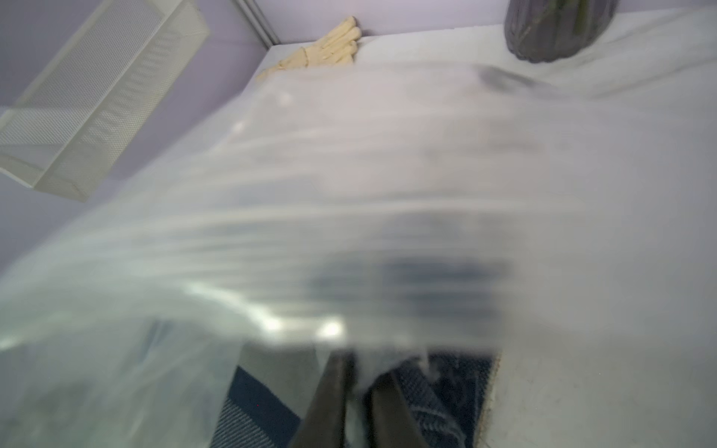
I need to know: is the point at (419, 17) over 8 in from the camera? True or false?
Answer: True.
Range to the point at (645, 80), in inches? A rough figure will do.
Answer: 10 in.
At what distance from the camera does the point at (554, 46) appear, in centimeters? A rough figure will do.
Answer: 29 cm.
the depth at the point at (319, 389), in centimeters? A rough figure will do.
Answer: 7 cm.
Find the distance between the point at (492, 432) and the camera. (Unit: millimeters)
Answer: 199 mm.
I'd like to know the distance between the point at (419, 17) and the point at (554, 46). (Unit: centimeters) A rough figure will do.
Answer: 22 cm.
